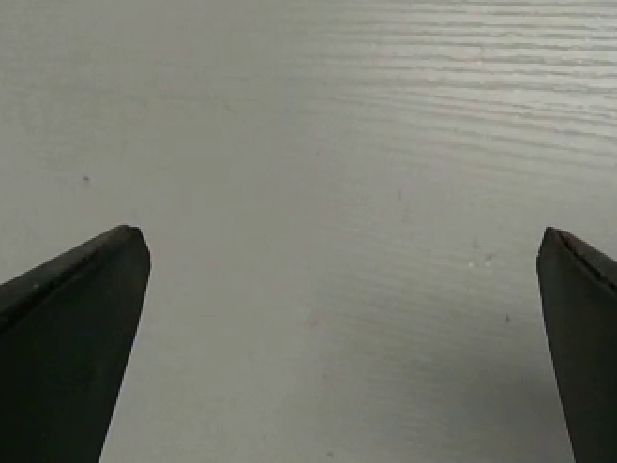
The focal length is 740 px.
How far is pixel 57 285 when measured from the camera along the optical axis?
0.373 ft

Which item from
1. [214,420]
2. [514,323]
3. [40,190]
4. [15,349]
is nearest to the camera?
[15,349]

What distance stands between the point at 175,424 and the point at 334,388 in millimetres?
79

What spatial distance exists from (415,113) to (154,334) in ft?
0.499

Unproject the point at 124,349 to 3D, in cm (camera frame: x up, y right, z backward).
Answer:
(-2.2, -3.5, -14.5)

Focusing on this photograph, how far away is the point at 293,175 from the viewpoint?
0.987 feet

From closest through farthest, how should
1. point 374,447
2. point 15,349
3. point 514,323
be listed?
1. point 15,349
2. point 514,323
3. point 374,447

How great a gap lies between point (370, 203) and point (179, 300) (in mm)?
99

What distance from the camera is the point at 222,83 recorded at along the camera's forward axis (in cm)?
31.3

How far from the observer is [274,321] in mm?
308

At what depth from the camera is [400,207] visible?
11.08 inches

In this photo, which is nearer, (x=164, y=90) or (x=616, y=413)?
(x=616, y=413)

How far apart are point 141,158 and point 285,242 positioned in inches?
3.16

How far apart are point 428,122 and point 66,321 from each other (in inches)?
7.33

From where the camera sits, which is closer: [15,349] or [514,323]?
[15,349]

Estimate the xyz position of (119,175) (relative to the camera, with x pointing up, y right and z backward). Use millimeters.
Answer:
(26, -85, -338)

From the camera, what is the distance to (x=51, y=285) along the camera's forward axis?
113 mm

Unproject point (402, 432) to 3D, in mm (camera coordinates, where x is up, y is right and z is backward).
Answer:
(-77, 36, -287)

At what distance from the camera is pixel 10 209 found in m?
0.368

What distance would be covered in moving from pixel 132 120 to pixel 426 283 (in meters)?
0.152

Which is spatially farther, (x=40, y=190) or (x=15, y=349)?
(x=40, y=190)

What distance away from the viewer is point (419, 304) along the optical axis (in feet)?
0.922

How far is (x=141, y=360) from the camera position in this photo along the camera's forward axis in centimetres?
33.8
